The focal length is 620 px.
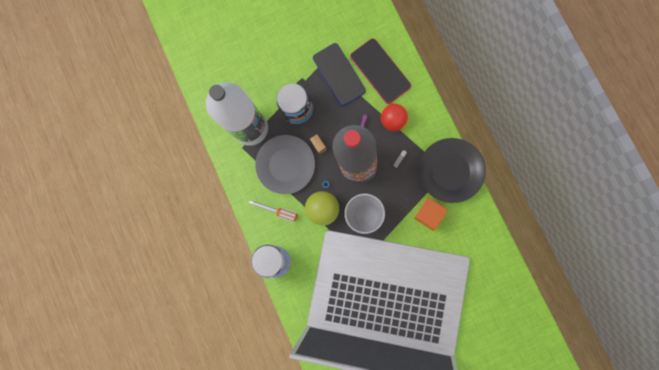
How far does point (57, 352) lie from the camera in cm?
218.8

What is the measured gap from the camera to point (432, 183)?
1454 mm

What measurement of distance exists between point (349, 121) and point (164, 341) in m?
1.147

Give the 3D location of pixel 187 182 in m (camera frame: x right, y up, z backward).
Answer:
(-0.514, 0.009, -2.232)

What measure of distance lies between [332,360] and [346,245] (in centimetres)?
30.5

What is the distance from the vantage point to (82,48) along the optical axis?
2.341 meters

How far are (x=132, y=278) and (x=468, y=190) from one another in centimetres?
131.7

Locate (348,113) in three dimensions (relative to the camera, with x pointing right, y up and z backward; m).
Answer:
(0.046, 0.174, -1.504)

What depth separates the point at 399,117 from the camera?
1.432 m

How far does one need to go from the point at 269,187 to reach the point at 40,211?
120.8 centimetres

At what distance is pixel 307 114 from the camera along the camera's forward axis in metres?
1.466

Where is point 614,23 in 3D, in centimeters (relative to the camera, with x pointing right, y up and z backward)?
(100.1, 56.7, -217.2)

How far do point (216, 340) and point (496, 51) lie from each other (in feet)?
4.332

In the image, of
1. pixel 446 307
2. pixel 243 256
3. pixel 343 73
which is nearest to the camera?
pixel 446 307

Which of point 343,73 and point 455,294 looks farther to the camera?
point 343,73

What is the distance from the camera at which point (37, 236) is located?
2254mm

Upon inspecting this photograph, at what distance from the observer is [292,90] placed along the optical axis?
4.630ft

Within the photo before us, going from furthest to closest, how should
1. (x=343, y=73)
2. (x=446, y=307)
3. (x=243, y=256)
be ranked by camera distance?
(x=243, y=256) > (x=343, y=73) > (x=446, y=307)

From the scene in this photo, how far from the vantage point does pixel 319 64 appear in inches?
59.81

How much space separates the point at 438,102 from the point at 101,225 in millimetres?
1367

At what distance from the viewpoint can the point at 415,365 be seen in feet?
4.201

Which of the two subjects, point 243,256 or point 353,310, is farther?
point 243,256
